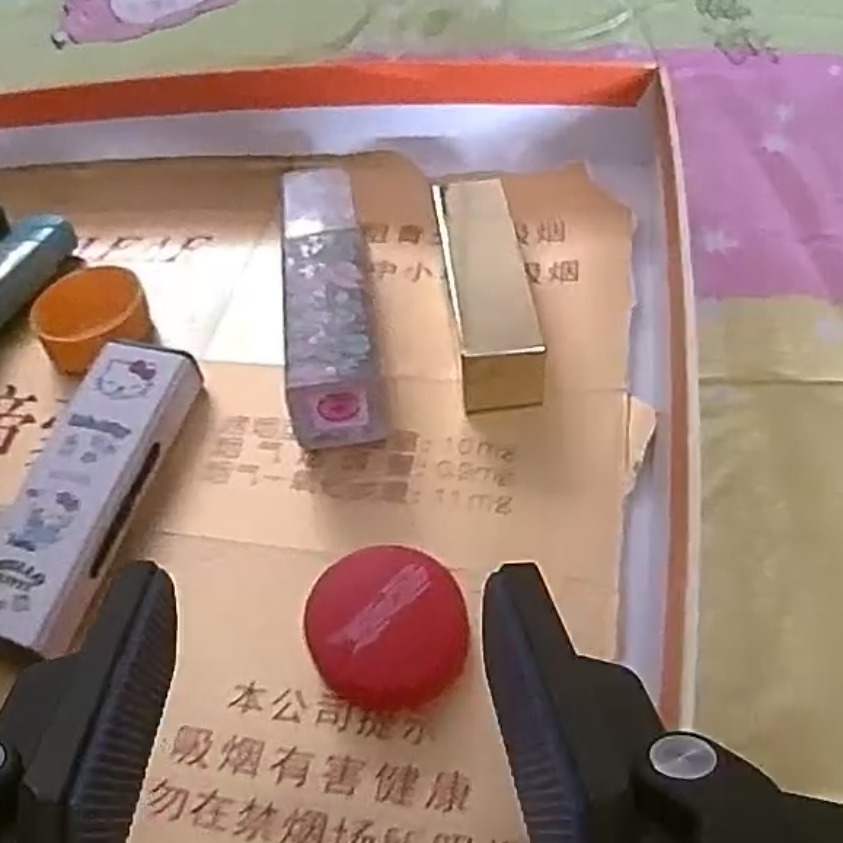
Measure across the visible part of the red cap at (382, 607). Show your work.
Real span ≈ 3.0 cm
Edge pixels: (372, 548), (400, 709)
Span in pixels = √((400 - 372)² + (709 - 548)²) = 163 px
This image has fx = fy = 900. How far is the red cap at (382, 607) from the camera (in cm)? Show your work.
Distance from the camera = focal length · real span / span in pixels = 900 · 3.0 / 163 = 16.6 cm
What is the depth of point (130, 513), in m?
0.189
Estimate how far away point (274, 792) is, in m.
0.148
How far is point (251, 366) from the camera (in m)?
0.216
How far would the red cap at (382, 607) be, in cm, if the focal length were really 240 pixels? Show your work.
Distance from the camera = focal length · real span / span in pixels = 240 · 3.0 / 163 = 4.4 cm
